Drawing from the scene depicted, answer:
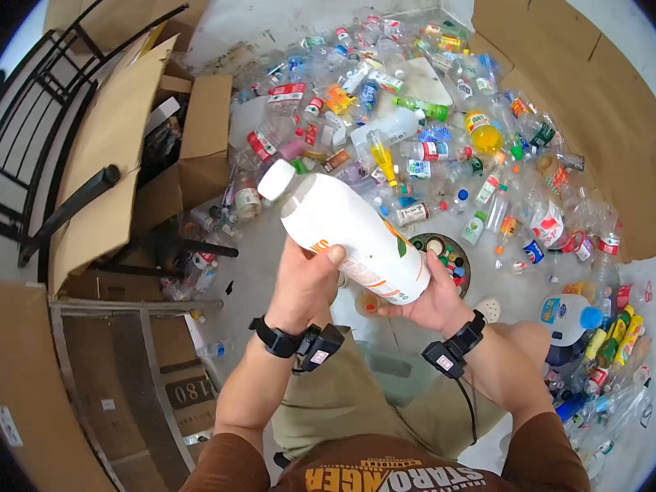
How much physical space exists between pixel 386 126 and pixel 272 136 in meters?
0.452

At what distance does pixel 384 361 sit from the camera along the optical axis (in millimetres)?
828

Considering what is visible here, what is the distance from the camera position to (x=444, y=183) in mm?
780

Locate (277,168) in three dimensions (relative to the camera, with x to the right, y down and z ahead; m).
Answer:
(-0.050, -0.077, 0.238)

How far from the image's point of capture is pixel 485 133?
0.727 metres

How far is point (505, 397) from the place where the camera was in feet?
0.814

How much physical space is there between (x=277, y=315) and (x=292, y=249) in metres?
0.077

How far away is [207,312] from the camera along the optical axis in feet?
3.379

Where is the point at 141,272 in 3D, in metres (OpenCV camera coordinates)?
(-0.929, 0.129, 1.000)

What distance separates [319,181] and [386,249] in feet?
0.335

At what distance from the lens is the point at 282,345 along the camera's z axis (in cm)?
27.6

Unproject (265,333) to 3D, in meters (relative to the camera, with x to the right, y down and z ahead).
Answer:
(-0.074, 0.103, 0.279)

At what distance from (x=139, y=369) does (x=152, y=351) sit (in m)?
0.090

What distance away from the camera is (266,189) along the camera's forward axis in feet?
0.783

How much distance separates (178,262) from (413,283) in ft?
3.510

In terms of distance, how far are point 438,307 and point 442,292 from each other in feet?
0.094

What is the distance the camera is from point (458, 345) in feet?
1.044

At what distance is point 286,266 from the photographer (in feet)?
0.913
